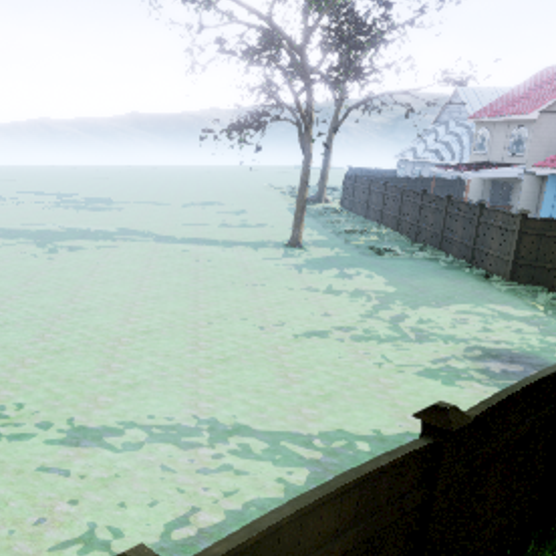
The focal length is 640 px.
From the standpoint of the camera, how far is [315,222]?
134 feet

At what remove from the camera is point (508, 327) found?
18615 mm

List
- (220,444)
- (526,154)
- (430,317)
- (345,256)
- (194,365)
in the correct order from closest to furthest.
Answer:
1. (220,444)
2. (194,365)
3. (430,317)
4. (345,256)
5. (526,154)

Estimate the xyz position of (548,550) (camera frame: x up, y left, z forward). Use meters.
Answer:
(-3.23, -3.08, 8.15)

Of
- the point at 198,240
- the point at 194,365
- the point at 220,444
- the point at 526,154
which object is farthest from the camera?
the point at 526,154

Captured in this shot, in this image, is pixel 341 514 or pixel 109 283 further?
pixel 109 283

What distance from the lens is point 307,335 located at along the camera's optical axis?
16206 mm

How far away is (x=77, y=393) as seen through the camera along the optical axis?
11110 millimetres

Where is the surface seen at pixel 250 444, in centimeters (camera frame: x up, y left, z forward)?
(-259, 45, 995)

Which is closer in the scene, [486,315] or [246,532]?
[246,532]

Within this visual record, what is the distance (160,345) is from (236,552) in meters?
11.1

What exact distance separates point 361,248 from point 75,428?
75.1 feet

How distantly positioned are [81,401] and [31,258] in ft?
46.2

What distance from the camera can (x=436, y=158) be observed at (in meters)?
59.1

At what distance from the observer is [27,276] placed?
20140mm

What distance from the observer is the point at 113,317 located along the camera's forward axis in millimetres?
16309

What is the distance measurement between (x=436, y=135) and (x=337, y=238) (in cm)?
3494

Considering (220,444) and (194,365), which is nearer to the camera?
(220,444)

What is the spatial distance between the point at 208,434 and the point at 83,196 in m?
45.7

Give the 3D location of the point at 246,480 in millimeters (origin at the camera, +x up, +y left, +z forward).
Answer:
(-2811, 450, 8821)

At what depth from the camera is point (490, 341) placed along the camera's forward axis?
17.1m

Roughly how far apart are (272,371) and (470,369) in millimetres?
4290

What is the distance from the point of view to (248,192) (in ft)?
205
